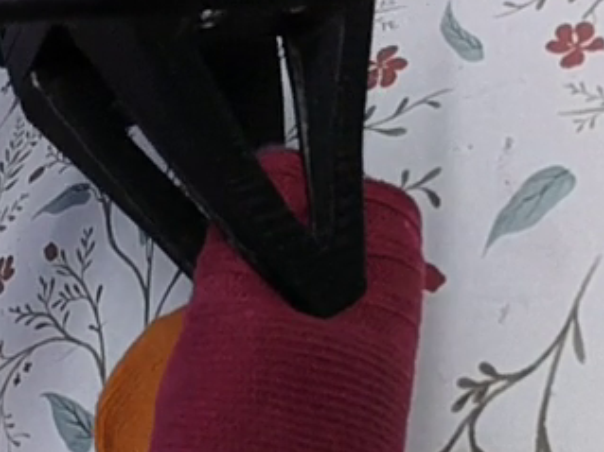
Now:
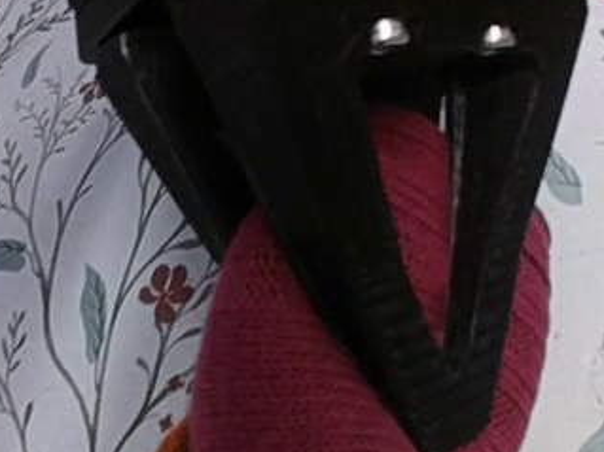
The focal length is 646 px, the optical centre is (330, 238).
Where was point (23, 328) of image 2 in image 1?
[92, 238]
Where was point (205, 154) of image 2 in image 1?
moved
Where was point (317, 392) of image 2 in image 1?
moved
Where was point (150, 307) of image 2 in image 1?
hidden
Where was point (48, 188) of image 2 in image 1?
hidden
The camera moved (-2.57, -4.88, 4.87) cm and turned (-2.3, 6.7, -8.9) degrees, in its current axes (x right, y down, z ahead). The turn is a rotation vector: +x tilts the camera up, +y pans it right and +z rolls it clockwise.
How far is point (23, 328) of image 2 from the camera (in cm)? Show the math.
In image 1: (92, 238)
Lens distortion: too large to triangulate
Depth ≈ 16.2 cm
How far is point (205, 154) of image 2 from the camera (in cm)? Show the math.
In image 1: it moved, so can't triangulate
Depth ≈ 9.7 cm
